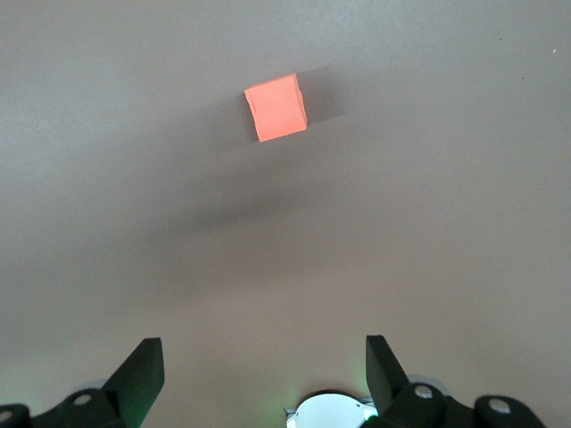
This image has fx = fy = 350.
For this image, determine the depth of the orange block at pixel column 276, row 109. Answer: Close to 0.406 meters.
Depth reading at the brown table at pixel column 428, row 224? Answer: The brown table at pixel column 428, row 224 sits about 0.514 meters away.
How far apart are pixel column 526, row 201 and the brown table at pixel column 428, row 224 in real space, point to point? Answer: Just about 0.138 meters.
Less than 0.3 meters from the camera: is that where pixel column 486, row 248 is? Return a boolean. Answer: False
